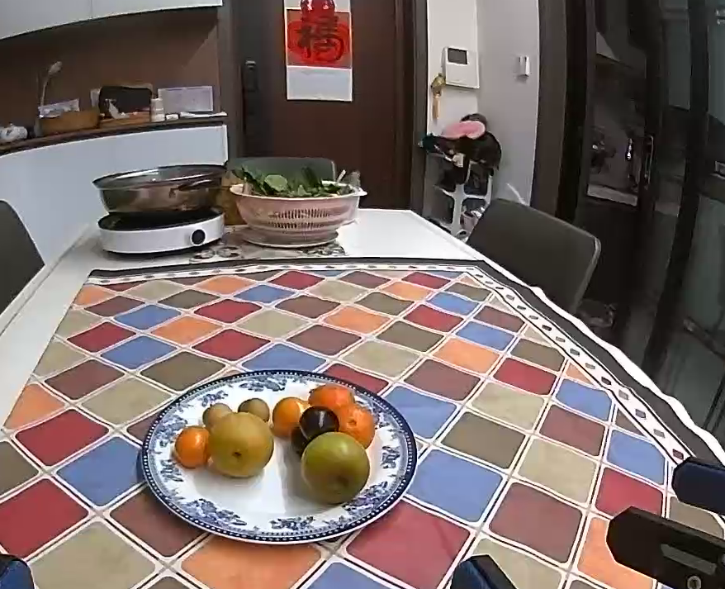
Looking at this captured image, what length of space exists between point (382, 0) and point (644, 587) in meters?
2.733

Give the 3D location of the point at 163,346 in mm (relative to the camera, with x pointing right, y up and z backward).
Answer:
(-230, -57, -557)

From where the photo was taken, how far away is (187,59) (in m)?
2.066

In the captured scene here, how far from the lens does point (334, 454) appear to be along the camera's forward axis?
0.334m

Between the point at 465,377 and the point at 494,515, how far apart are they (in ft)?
0.689

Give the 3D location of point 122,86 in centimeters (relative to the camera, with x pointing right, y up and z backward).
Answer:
(-99.8, 100.5, -199.8)

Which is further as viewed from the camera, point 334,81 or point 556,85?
point 334,81

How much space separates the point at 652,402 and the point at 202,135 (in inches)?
74.80

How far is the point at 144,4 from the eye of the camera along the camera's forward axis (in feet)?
5.532

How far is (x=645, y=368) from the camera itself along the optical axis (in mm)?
1569

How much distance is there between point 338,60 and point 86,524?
2548mm

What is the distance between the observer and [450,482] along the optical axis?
0.382 meters

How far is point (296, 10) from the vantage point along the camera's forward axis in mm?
2291

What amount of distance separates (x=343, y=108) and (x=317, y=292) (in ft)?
6.639

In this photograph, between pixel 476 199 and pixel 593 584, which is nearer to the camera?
pixel 593 584

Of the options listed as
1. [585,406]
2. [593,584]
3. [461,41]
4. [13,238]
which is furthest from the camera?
[461,41]

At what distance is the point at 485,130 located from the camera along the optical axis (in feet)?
7.755

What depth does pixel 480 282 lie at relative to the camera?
881 millimetres

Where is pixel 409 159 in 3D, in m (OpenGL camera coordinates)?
(0.267, 0.707, -2.587)

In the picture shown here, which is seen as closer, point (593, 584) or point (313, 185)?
point (593, 584)

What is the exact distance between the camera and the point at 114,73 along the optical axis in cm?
197.9

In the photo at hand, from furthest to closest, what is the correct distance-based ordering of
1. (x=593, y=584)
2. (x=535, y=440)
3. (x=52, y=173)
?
(x=52, y=173), (x=535, y=440), (x=593, y=584)

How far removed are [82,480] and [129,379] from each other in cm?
16.1
